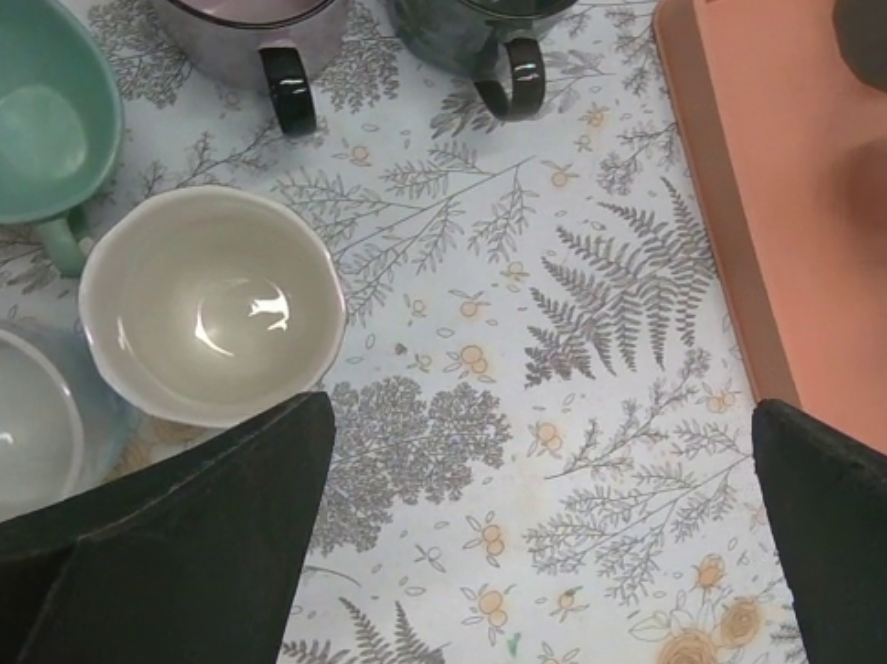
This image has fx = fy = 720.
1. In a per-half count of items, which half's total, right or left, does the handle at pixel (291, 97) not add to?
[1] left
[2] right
[2]
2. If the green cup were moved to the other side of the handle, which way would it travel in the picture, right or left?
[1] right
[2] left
[1]
